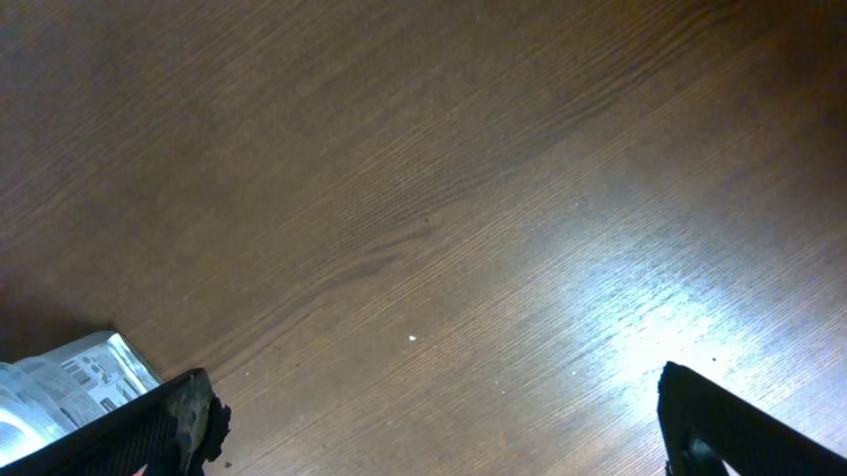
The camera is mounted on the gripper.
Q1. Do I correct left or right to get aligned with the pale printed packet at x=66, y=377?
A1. The pale printed packet at x=66, y=377? left.

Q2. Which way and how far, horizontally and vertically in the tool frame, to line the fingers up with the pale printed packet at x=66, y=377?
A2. You'd move 216 millimeters left and 115 millimeters down.

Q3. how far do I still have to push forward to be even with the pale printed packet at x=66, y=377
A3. Approximately 127 millimeters.

